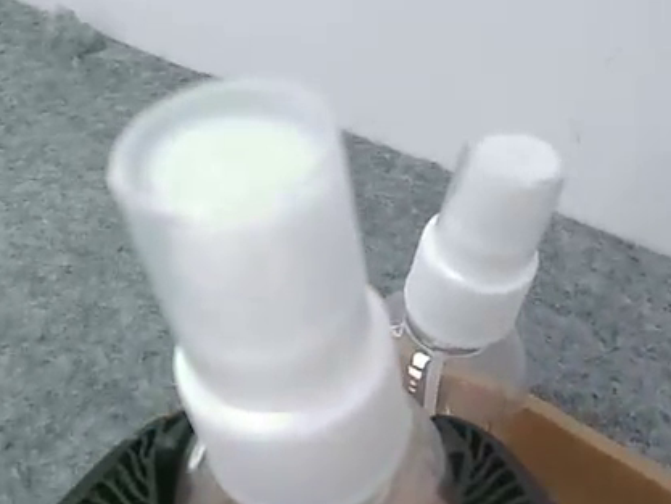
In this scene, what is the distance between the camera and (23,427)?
0.25 metres

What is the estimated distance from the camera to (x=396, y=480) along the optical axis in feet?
0.32

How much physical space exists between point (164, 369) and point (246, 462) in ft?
0.62

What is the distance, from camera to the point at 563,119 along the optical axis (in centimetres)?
30.9

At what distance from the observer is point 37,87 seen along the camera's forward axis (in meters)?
0.38

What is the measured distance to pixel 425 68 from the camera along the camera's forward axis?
0.33 metres

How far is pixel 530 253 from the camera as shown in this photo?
0.443ft

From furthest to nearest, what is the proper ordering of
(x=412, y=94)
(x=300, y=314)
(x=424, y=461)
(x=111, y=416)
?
(x=412, y=94) > (x=111, y=416) > (x=424, y=461) > (x=300, y=314)

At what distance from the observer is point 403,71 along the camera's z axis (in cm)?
33.5

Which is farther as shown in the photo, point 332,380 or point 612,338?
point 612,338

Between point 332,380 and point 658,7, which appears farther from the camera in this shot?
point 658,7

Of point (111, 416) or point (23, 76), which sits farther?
point (23, 76)

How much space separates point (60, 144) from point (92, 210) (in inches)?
2.06

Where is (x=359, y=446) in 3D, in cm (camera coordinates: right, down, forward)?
(0.3, 2.4, 8.7)

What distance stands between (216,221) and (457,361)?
10.1 centimetres

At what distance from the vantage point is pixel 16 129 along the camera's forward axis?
1.181 ft

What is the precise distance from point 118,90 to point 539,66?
21.5 centimetres

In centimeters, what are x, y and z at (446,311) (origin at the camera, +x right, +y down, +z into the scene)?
(2.2, 1.2, 14.1)

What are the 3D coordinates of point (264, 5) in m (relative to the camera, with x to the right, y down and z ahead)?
(-0.034, -0.117, 0.353)

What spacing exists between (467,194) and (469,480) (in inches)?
1.98

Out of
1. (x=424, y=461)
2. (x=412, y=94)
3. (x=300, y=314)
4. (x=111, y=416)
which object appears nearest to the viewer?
(x=300, y=314)

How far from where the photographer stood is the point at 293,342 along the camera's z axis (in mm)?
76

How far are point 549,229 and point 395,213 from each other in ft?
0.23
